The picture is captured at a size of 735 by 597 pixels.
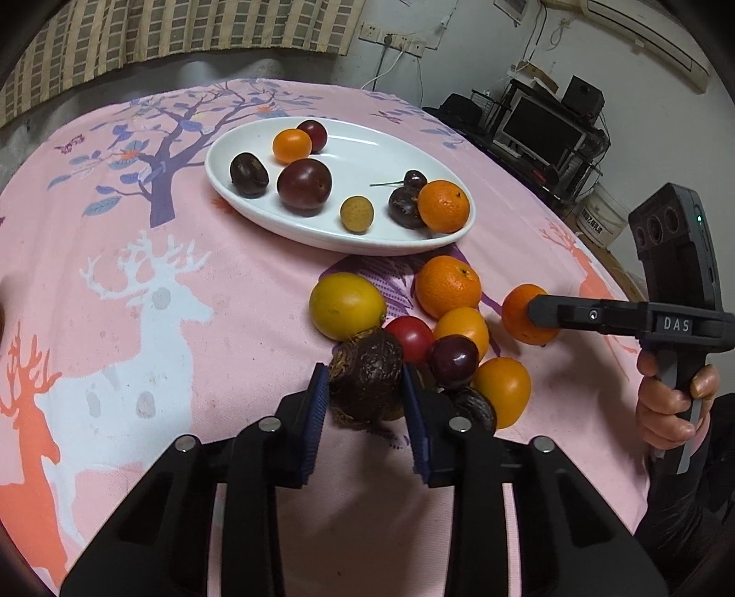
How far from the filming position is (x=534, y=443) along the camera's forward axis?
0.064 m

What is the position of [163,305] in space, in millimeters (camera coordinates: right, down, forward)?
(-119, 2, 138)

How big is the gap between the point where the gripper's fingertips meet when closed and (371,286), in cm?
4.7

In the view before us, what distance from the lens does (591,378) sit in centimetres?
19.5

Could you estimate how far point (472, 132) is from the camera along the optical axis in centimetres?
102.0

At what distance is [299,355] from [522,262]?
25.7 cm

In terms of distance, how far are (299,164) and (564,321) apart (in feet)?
0.676

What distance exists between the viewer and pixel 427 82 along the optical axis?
106.7 cm

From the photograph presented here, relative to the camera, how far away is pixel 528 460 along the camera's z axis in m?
0.061

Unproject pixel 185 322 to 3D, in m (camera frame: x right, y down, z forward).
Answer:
(-0.101, 0.012, 0.138)

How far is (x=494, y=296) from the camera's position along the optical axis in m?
0.225

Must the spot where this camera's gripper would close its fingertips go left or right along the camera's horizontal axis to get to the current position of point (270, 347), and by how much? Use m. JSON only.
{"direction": "left", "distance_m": 0.050}

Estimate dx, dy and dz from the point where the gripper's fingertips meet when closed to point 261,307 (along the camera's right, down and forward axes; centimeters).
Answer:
(-6.0, -3.1, 2.8)

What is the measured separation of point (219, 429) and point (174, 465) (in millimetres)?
61

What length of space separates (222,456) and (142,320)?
4.40 inches

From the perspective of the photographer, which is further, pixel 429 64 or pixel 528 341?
pixel 429 64

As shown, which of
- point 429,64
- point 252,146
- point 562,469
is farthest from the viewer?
point 429,64

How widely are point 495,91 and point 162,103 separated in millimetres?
1610

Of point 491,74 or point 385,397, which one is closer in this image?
point 385,397

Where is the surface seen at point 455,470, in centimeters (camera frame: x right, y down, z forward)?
(2.5, 4.5, 6.4)

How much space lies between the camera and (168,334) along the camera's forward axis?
13.0 cm

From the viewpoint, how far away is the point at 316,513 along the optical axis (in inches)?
3.90

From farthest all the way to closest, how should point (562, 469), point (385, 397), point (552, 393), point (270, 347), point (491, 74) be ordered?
point (491, 74) → point (552, 393) → point (270, 347) → point (385, 397) → point (562, 469)

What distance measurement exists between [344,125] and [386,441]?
355 millimetres

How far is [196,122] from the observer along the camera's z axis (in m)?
0.296

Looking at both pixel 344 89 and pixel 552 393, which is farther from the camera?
pixel 344 89

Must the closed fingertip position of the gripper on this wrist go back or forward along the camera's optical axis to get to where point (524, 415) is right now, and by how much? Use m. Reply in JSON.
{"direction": "forward", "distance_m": 0.026}
